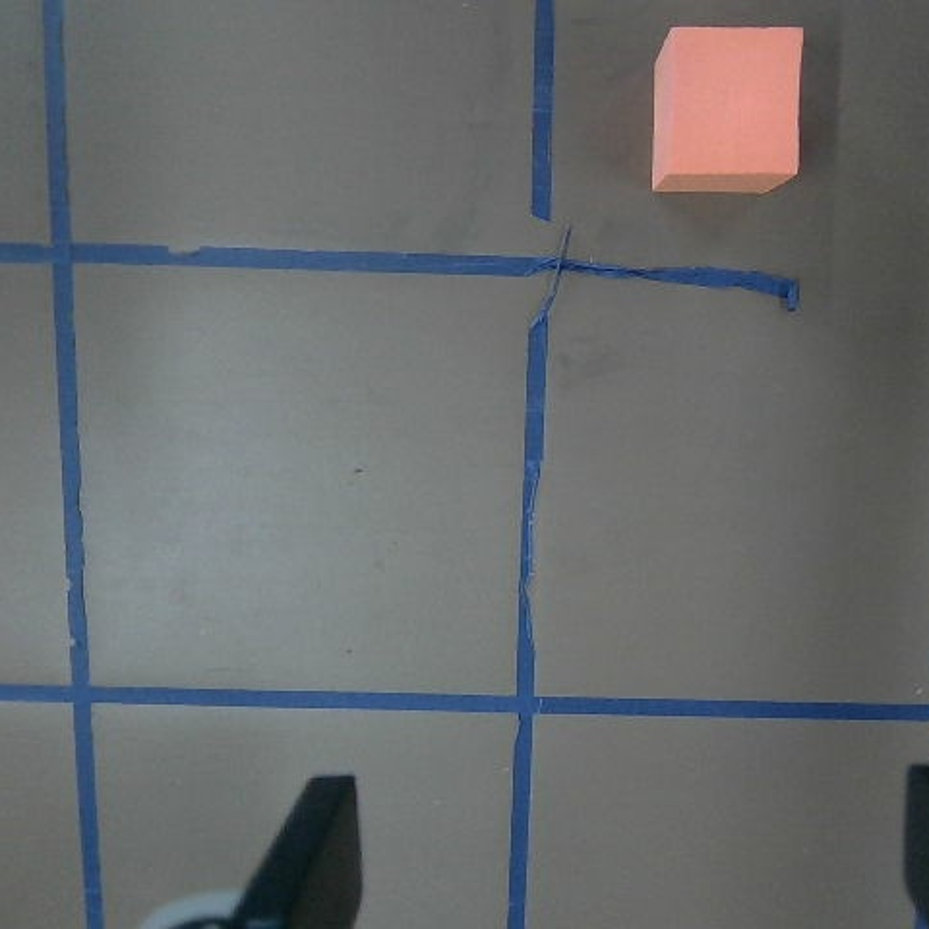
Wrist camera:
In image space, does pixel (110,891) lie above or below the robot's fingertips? below
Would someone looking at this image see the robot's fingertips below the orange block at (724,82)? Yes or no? yes
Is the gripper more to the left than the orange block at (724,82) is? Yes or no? yes
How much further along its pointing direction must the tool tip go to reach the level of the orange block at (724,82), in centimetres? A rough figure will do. 26 cm
